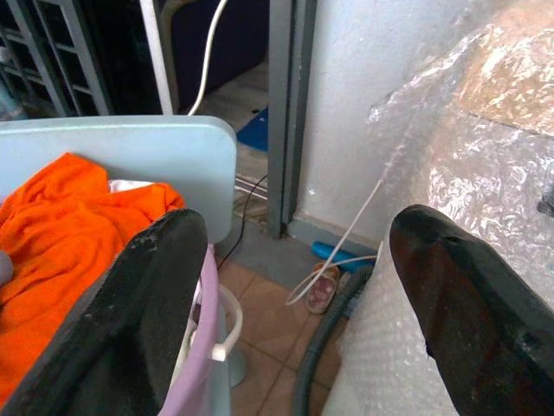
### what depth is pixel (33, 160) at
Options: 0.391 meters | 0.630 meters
0.391 meters

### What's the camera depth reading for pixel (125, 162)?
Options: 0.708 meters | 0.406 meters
0.406 meters

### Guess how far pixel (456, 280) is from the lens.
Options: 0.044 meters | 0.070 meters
0.070 meters

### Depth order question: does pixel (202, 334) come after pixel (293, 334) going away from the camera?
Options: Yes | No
No

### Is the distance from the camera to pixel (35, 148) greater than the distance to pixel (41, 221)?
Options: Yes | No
Yes

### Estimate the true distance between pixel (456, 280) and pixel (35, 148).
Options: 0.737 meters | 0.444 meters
0.444 meters

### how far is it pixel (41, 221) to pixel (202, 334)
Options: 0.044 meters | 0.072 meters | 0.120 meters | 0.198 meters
0.198 meters

